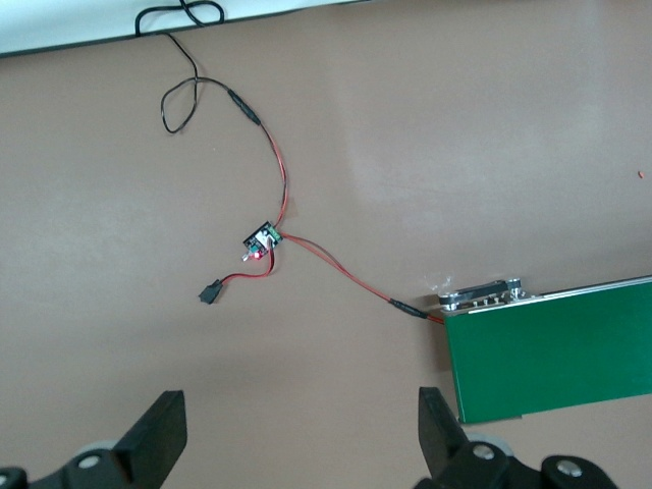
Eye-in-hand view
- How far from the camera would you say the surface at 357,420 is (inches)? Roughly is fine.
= 23
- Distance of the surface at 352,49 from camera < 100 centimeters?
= Yes.
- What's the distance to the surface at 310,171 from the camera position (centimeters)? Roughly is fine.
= 58
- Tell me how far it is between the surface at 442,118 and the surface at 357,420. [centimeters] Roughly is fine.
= 47
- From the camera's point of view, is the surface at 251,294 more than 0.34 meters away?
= Yes.
